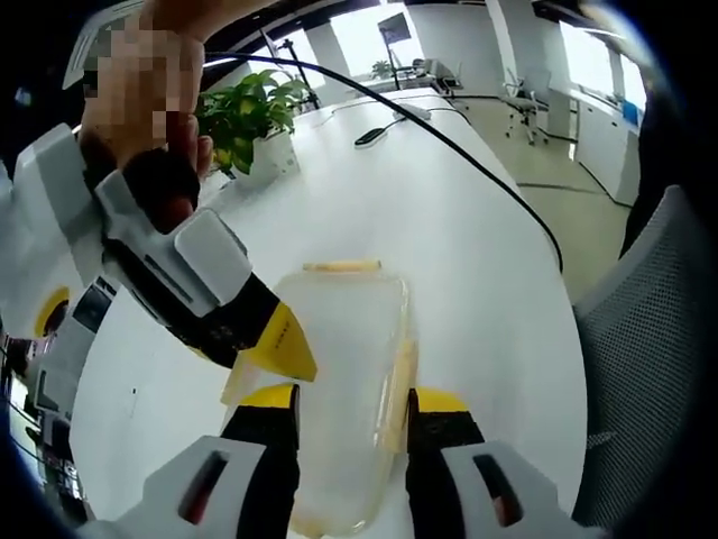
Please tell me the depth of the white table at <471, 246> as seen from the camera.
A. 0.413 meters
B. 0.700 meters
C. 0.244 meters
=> C
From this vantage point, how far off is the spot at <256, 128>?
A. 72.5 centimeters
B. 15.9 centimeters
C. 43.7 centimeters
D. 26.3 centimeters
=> C
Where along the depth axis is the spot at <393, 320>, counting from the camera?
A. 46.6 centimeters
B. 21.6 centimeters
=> B
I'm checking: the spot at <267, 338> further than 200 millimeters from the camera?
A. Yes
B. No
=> B
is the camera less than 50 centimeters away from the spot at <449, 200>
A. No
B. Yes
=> B
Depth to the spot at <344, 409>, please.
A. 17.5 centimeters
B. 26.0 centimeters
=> A
